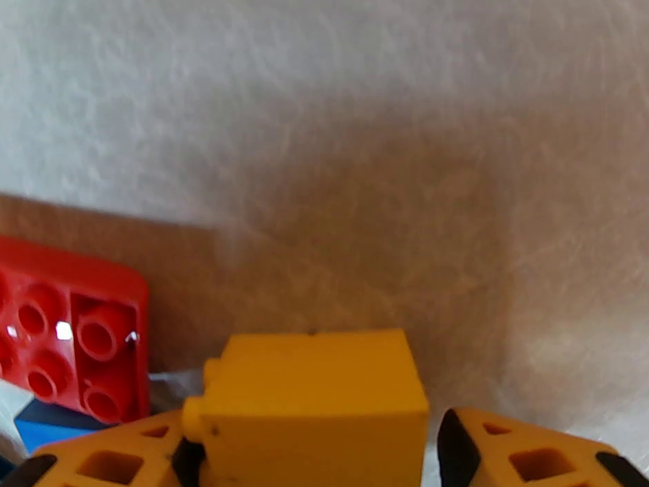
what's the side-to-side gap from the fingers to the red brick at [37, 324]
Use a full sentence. I need to move sideways to line up with the red brick at [37, 324], and the move is 0.062 metres left.
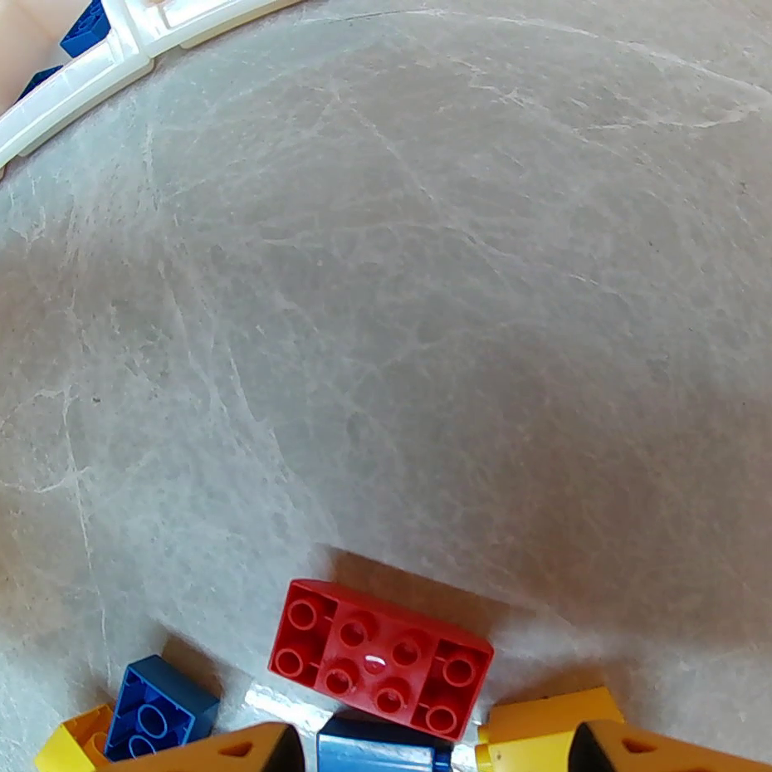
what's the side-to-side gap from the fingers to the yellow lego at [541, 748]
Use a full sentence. I need to move sideways to line up with the yellow lego at [541, 748], and the move is 0.031 metres right.
